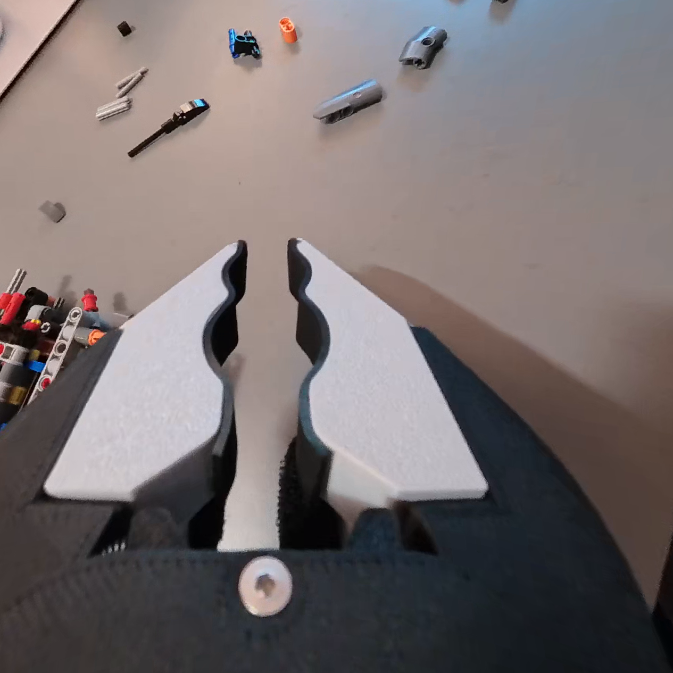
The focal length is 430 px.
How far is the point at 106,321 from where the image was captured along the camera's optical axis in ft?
0.671

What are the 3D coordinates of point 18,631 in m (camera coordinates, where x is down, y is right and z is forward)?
(0.031, -0.034, 0.044)

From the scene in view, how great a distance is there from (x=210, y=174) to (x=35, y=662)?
228 millimetres

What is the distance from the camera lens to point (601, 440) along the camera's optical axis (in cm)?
17.1

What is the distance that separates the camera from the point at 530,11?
23.5 centimetres

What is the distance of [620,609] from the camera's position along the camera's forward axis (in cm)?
6.1

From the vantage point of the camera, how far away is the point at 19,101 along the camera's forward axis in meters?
0.270

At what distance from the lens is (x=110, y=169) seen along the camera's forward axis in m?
0.239

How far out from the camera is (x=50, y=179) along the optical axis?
0.243 metres

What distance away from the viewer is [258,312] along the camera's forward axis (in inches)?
7.86

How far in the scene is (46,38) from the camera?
287 millimetres

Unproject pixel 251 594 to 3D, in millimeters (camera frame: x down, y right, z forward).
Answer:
(30, -11, 54)

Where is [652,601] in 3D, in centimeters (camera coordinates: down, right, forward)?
(7.7, 9.1, 15.7)
